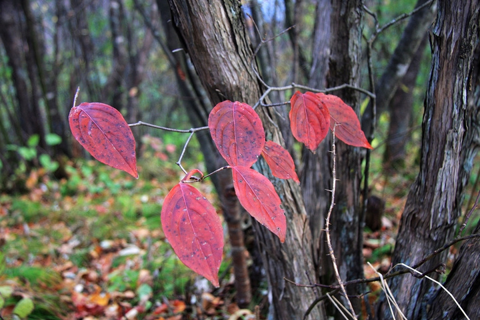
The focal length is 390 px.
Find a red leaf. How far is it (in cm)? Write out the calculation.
Location: (194, 231)
Edge pixels: (175, 185), (215, 285)
Size in pixels = √((215 − 175)² + (285 − 185)²) = 108 px
True size ≈ 7.7 cm
Distance = focal length × true size ÷ size in pixels = 390 × 7.7 ÷ 108 = 27.8 cm
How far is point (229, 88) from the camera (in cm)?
38.5
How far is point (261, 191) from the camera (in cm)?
29.5
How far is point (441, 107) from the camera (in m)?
0.376
